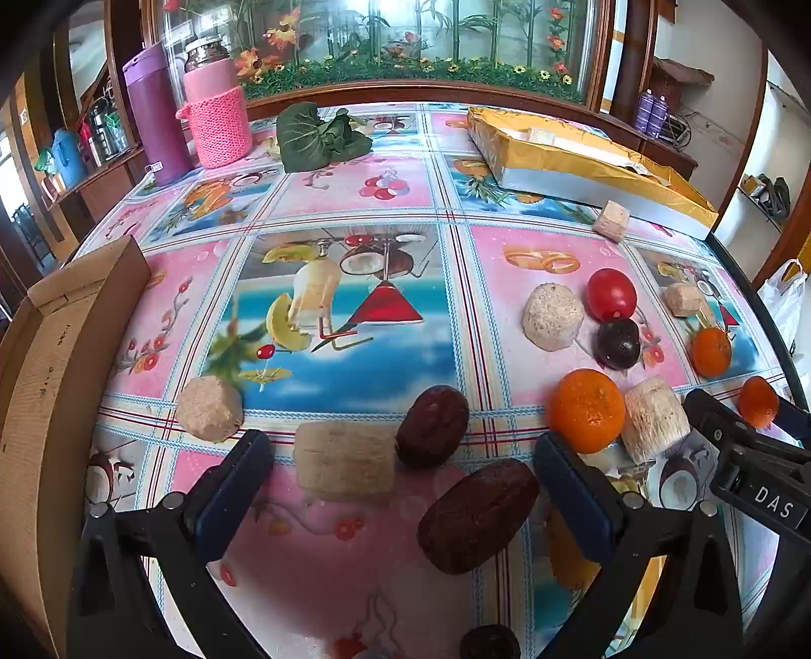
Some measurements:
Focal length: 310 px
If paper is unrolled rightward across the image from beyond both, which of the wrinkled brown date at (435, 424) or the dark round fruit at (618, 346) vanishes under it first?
the wrinkled brown date
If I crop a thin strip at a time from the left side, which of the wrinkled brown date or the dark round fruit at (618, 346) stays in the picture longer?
the dark round fruit
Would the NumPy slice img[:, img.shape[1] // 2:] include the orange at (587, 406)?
yes
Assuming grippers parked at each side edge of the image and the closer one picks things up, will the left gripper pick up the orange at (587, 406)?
no
